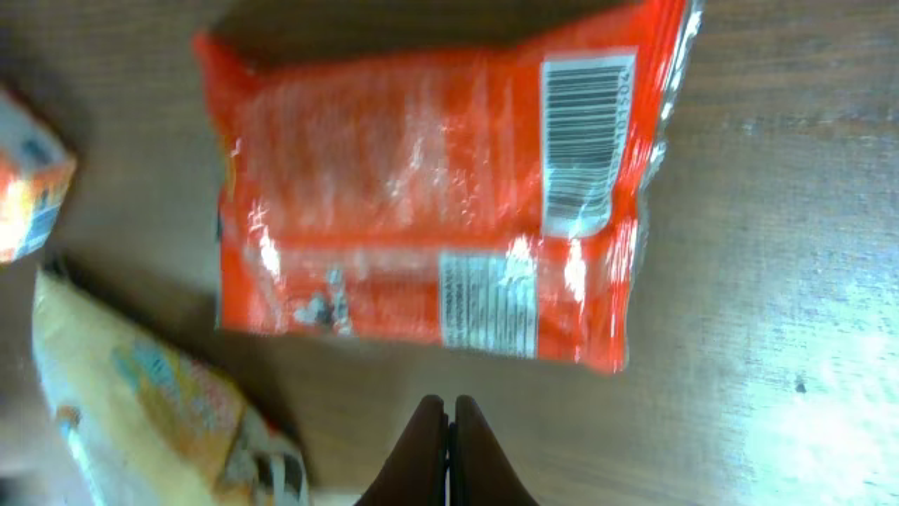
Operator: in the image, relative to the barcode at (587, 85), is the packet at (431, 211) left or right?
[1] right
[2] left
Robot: 2
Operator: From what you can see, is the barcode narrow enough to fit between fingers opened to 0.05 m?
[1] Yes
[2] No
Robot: 1
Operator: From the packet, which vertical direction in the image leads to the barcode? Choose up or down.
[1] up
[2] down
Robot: 1
